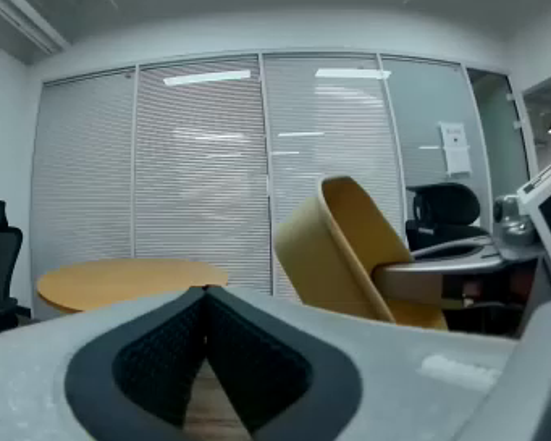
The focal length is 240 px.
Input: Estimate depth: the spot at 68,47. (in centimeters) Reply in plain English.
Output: Depth: 143 centimeters.
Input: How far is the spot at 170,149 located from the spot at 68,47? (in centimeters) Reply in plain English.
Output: The distance is about 164 centimeters.
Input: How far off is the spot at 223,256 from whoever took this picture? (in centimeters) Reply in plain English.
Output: I'd estimate 185 centimeters.
